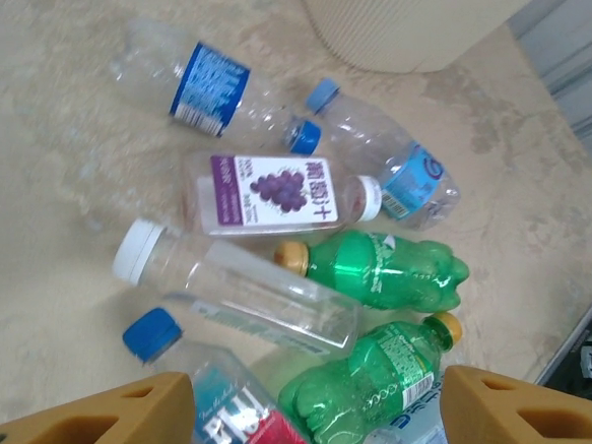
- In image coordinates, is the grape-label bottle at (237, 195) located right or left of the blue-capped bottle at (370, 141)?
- Left
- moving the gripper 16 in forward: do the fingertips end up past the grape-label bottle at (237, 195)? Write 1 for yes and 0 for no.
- 1
